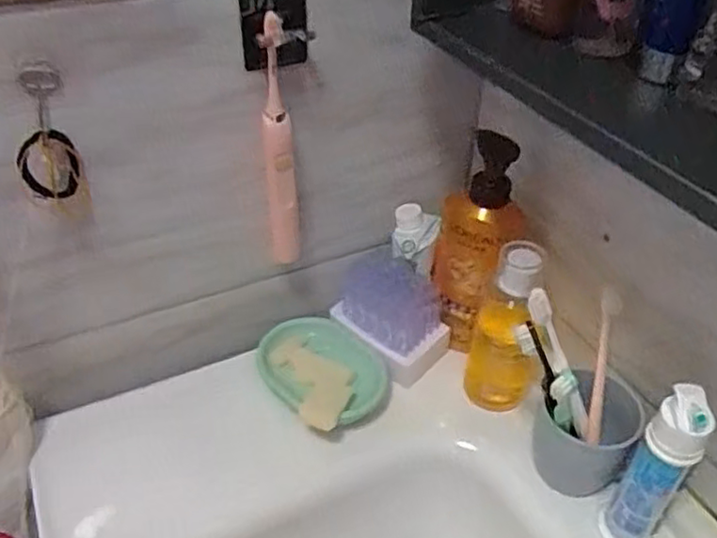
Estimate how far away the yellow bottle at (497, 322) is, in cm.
60.2
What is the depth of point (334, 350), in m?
0.631
